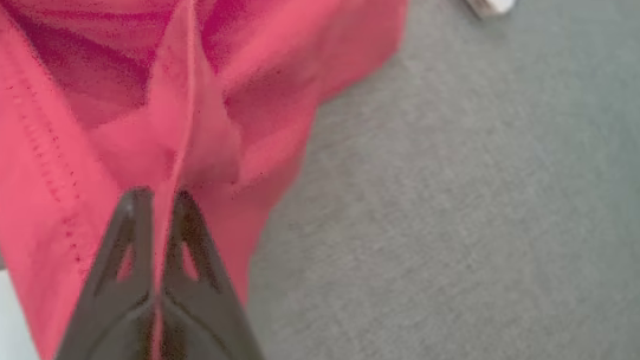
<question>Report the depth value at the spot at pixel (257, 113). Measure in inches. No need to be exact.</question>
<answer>5 in</answer>
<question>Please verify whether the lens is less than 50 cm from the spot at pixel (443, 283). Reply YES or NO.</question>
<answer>YES</answer>
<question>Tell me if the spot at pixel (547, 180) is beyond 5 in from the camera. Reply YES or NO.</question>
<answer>YES</answer>
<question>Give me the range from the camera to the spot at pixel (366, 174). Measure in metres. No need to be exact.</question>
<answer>0.18 m</answer>
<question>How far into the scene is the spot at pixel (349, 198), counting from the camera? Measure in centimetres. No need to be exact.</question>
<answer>18 cm</answer>
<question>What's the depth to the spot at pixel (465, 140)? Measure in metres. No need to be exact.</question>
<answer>0.21 m</answer>
